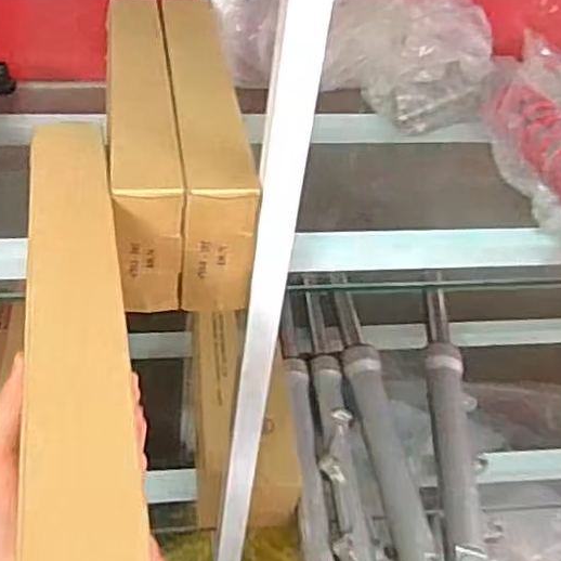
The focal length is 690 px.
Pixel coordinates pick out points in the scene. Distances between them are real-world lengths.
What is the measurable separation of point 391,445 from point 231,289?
0.424 meters

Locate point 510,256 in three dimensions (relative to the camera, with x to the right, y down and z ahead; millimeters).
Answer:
(211, -28, 674)

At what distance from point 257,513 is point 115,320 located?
1.538ft

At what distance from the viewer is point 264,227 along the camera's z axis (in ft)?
1.630

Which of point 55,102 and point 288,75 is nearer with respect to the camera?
point 288,75

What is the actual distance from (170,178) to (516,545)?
736mm

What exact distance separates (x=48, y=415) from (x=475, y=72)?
0.615m

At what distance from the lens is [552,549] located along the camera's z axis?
0.947 meters

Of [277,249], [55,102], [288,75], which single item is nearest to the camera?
[288,75]

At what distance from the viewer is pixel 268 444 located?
0.809 metres

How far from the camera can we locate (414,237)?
0.731m

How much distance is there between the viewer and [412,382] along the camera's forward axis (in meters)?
1.160

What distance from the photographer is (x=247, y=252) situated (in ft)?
1.672

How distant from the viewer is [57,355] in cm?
35.6

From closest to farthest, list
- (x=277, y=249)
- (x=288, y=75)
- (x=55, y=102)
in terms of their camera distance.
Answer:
(x=288, y=75) → (x=277, y=249) → (x=55, y=102)

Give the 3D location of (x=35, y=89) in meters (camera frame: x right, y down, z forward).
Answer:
(-0.321, -0.250, 0.847)

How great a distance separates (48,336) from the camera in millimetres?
363

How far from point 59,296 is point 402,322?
0.710 meters

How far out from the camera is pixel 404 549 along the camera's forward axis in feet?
2.608

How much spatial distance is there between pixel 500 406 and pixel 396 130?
56.1 centimetres

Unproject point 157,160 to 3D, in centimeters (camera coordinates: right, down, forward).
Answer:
(-9.2, -9.0, 49.5)

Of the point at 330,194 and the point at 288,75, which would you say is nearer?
the point at 288,75
